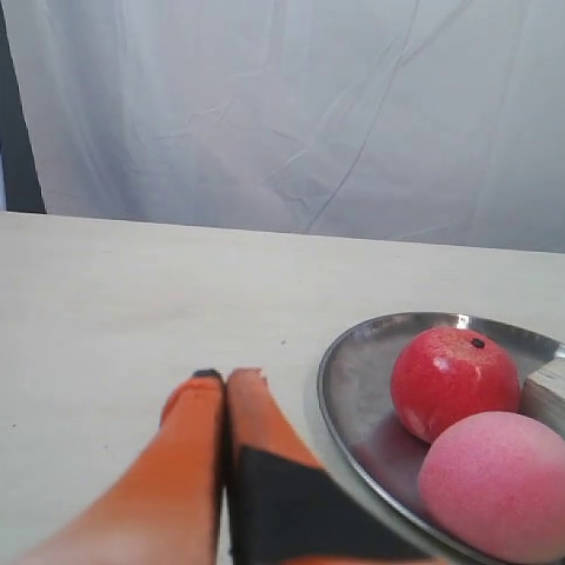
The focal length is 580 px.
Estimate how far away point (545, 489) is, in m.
0.295
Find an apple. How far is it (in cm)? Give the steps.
Pixel: (452, 373)
Opposite edges: (392, 399), (509, 356)
Apparent size = sqrt((509 - 392)**2 + (399 - 356)**2) = 125 px
Actual size ~ 8.1 cm
Depth = focal length * actual size / apparent size = 580 * 8.1 / 125 = 37.6 cm
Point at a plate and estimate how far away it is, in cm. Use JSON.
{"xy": [384, 453], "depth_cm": 39.0}
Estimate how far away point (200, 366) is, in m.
0.463
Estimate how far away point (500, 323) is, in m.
0.529
